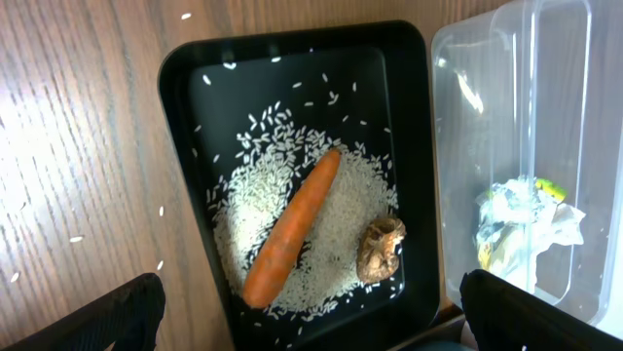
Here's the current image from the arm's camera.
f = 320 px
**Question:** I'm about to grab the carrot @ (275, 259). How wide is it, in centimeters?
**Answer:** about 2.5 centimeters

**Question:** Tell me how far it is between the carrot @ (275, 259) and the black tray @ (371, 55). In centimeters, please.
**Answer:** about 17.9 centimeters

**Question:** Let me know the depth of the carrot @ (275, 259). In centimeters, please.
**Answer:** about 23.5 centimeters

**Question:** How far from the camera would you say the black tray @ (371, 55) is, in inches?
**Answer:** about 10.2 inches

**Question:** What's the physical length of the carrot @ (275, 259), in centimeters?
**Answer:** about 13.3 centimeters

